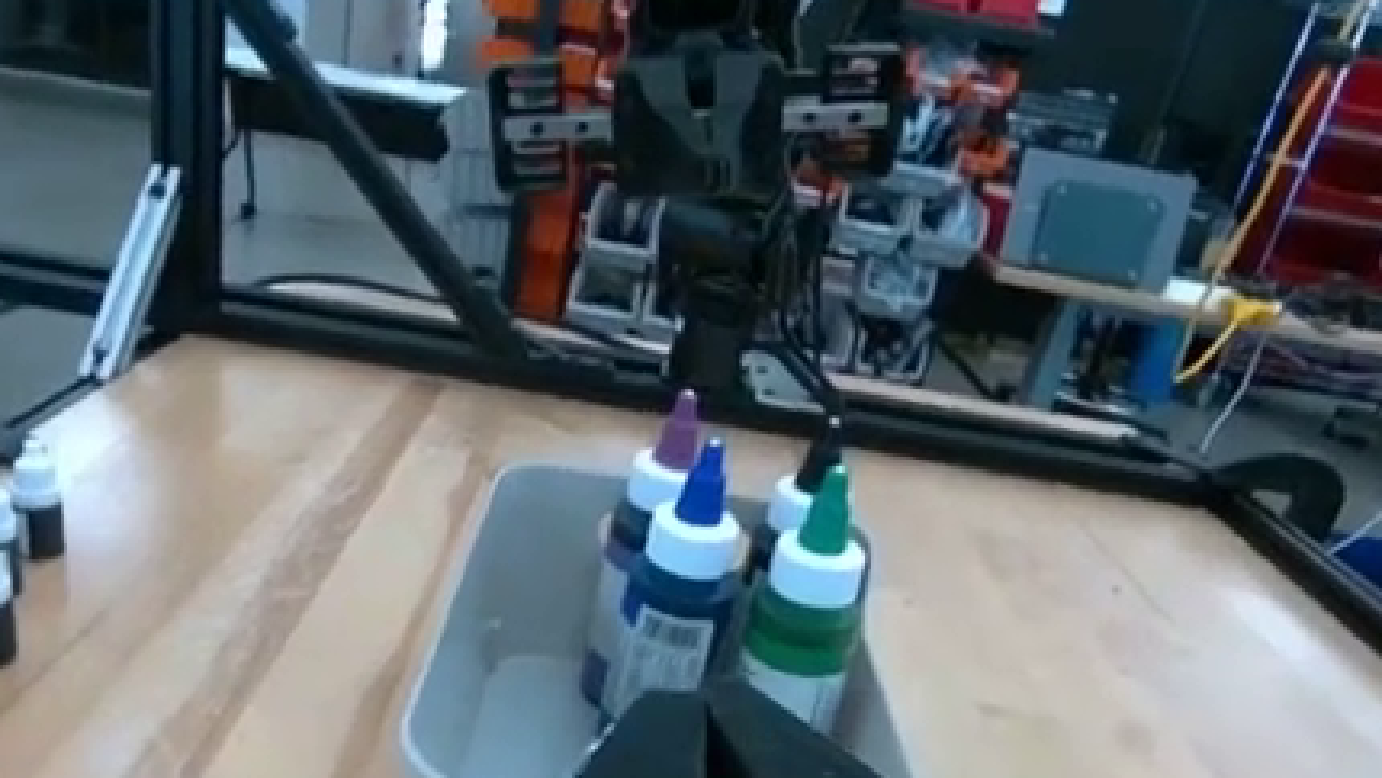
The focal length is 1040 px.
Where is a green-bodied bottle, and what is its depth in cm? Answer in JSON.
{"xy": [801, 631], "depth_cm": 31.4}
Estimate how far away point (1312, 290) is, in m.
2.35
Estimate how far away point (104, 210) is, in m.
3.32
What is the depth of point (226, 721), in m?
0.35
